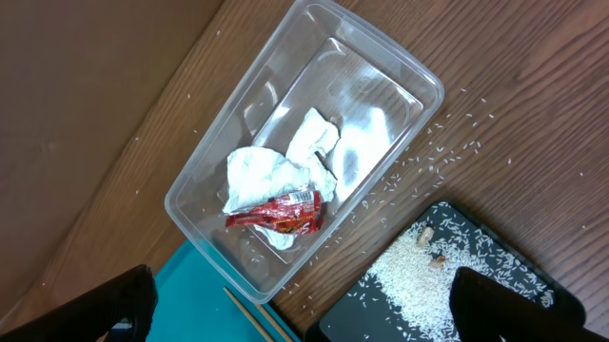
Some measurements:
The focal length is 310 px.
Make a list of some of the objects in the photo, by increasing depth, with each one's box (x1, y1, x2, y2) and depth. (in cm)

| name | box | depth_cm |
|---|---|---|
| red wrapper | [226, 190, 322, 235] | 41.1 |
| black tray | [306, 200, 585, 342] | 41.4 |
| clear plastic container | [166, 0, 443, 303] | 41.8 |
| crumpled white tissue | [223, 108, 339, 250] | 43.5 |
| teal mat | [147, 241, 299, 342] | 50.9 |

